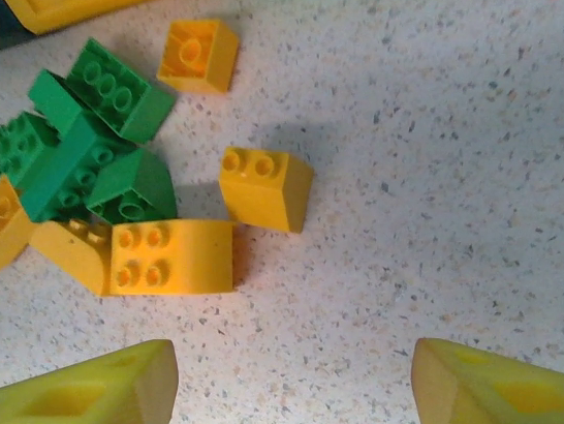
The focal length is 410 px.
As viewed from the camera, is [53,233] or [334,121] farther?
[53,233]

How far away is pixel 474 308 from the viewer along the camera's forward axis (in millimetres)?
153

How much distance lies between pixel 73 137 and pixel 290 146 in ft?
0.38

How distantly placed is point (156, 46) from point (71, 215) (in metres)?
0.11

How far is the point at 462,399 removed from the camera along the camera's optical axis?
0.224ft

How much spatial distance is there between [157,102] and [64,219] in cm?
8.4

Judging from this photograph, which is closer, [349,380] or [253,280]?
[349,380]

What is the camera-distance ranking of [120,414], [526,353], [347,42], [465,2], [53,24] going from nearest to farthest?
[120,414]
[526,353]
[465,2]
[347,42]
[53,24]

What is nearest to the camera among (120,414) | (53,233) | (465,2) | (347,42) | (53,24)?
(120,414)

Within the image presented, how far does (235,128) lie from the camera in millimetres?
210

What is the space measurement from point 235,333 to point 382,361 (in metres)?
0.07

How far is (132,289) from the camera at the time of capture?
0.17 metres

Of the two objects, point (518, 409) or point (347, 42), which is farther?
point (347, 42)

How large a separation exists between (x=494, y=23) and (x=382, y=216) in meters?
0.09

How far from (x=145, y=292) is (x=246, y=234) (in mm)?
54

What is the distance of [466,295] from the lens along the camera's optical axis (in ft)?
0.51

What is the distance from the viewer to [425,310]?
16.1cm

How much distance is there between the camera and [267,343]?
0.616 ft

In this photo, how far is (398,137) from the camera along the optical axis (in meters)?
0.17

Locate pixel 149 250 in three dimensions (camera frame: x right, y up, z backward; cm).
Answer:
(-5.7, -1.7, -17.4)

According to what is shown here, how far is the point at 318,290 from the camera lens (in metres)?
0.18

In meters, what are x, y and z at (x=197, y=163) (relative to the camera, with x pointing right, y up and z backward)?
(-0.045, 0.026, -0.217)

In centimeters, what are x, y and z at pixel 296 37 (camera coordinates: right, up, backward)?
(0.8, 8.7, -20.2)
